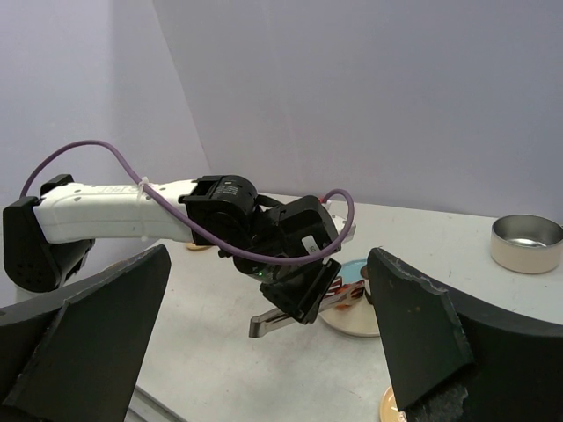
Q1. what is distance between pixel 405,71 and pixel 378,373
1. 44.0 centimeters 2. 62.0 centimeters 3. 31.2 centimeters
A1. 2.

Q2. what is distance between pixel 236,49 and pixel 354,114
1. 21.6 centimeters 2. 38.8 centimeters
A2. 2.

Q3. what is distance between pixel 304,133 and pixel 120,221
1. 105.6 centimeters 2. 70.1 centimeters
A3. 2.

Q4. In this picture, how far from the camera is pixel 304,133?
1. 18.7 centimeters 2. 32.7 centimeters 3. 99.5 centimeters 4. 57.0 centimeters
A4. 3.

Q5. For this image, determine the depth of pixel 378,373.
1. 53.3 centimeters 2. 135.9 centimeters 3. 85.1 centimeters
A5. 1.

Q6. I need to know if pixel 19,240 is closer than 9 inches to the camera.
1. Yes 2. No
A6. 2.

